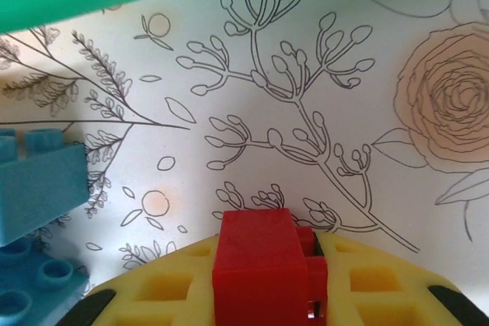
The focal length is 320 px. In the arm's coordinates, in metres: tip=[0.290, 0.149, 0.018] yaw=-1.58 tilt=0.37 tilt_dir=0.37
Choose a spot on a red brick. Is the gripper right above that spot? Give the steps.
Red brick: at (257, 259)
Going straight down, the gripper lands at: (270, 250)
Gap right in the picture: about 0.001 m
Gap up in the picture: about 0.010 m (measured parallel to the ground, though from here the point appears below the landing spot)
Picture right, in the arm's axes = (cos(yaw), sin(yaw)) = (cos(-1.58), sin(-1.58)) = (-0.009, -1.000)
Picture up, in the arm's axes = (-sin(yaw), cos(yaw)) = (1.000, -0.009)
Move = gap right * picture right + gap up * picture up = 0.001 * (-0.009, -1.000) + 0.010 * (1.000, -0.009) = (0.010, -0.001) m
New position = tip + move = (0.290, 0.149) + (0.010, -0.001) = (0.300, 0.148) m
Distance to move = sqrt(0.010^2 + (-0.001)^2) = 0.010 m
Lined up (within 0.02 m)? 0.010 < 0.02, so yes
